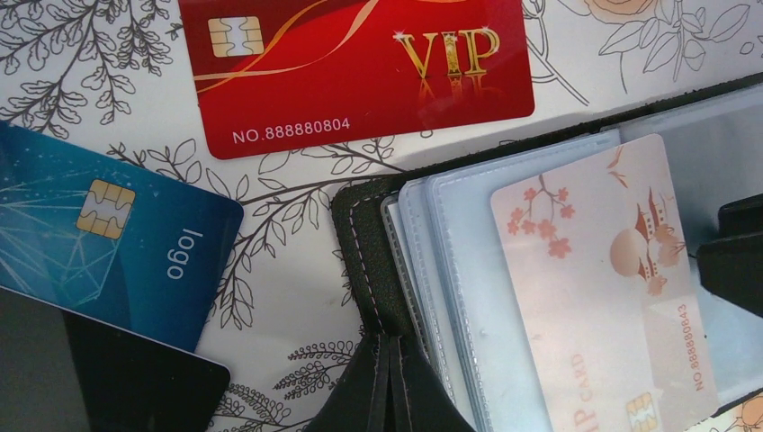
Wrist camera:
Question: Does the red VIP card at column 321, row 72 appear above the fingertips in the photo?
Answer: yes

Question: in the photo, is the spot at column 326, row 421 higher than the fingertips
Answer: no

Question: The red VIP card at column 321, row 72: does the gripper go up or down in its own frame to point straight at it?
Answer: up

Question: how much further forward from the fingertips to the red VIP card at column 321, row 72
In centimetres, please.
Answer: 2.6

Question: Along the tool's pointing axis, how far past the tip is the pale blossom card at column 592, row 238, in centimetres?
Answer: 1.7

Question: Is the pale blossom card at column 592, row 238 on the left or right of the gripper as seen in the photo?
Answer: right

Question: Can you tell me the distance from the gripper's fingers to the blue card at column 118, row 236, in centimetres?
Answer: 6.7

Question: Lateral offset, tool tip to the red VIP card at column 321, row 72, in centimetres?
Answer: left 1.7

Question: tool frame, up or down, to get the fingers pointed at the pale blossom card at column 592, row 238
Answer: up

